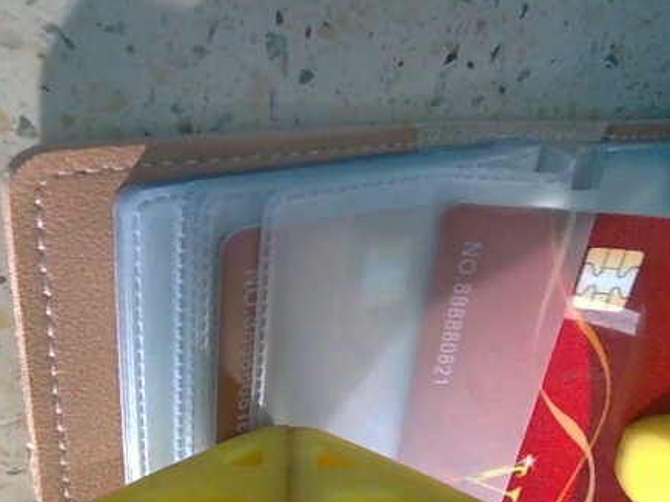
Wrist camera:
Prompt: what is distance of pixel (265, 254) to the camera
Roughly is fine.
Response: 0.08 meters.

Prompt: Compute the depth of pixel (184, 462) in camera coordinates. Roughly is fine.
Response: 0.08 meters.

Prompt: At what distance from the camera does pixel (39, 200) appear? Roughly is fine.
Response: 0.07 meters.

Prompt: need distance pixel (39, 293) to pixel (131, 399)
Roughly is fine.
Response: 0.02 meters.

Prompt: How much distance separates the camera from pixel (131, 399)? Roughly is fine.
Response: 0.08 meters.

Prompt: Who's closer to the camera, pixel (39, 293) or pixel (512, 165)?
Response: Pixel (39, 293).

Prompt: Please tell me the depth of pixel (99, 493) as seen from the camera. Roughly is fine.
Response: 0.09 meters.

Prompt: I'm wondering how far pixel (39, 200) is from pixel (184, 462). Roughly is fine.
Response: 0.04 meters.

